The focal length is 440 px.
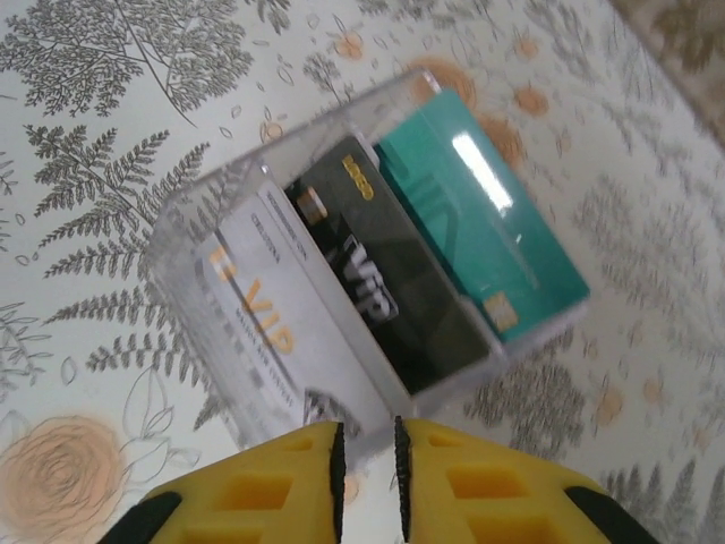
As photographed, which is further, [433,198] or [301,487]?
[433,198]

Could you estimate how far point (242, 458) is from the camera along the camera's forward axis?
7.3 centimetres

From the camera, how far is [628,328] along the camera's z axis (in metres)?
0.223

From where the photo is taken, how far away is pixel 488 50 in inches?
9.95

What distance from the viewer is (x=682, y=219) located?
252 millimetres

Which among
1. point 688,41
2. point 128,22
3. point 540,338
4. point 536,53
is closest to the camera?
point 540,338

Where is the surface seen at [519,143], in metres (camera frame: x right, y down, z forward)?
(0.083, -0.070, 0.239)

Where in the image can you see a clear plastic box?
(187,238)

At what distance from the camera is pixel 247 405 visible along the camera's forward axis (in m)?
0.161

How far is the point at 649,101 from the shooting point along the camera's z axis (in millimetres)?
273

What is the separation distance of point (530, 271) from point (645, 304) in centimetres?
12.5

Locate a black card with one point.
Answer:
(374, 283)

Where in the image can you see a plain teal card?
[476, 215]

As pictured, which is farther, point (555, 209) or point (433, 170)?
point (555, 209)

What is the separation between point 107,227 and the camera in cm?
17.7

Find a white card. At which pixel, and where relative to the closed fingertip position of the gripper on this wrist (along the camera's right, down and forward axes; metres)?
(266, 340), offset (-0.035, -0.012, 0.058)

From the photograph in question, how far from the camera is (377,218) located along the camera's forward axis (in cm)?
14.8

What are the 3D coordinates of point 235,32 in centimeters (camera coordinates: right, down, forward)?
(-6.5, -11.8, 21.6)

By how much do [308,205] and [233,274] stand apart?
1.40 inches

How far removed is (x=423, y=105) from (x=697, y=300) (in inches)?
7.70

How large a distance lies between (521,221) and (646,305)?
13.1 centimetres
